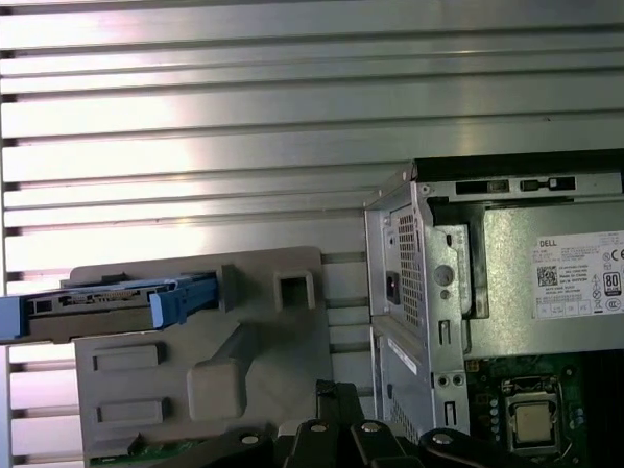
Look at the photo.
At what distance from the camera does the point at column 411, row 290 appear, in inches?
10.8 in.

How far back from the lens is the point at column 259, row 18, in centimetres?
37.5 cm.

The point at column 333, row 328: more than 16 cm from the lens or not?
Yes.

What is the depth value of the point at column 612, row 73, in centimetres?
38.2 cm.

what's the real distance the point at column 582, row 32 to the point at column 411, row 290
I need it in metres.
0.312 m.

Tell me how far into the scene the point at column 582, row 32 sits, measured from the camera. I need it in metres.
0.382 m.

